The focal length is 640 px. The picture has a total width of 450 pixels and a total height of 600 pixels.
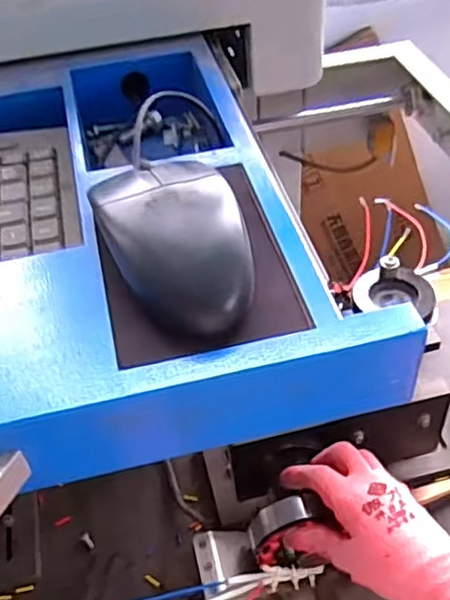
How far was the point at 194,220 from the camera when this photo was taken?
26.7cm

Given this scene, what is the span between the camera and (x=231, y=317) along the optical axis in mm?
263

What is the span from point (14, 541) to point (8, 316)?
1.152 ft

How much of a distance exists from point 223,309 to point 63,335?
0.323 ft

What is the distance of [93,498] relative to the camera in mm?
621

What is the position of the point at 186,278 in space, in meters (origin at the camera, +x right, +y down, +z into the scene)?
(-0.015, -0.008, 0.257)

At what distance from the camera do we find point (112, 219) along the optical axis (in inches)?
10.88

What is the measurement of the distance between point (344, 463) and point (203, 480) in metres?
0.209

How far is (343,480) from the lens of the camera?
0.443 m

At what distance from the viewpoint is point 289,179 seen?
615mm

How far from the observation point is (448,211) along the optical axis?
154.0cm

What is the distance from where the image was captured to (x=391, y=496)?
0.422 meters

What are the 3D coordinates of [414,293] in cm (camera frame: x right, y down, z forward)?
(14.4, -0.4, 48.7)

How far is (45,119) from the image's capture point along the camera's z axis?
42.8 centimetres

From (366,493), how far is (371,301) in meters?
0.142

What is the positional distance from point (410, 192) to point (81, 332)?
1267 mm

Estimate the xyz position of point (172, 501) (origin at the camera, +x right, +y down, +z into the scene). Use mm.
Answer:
(-52, 200, 610)

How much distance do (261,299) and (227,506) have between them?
363 mm
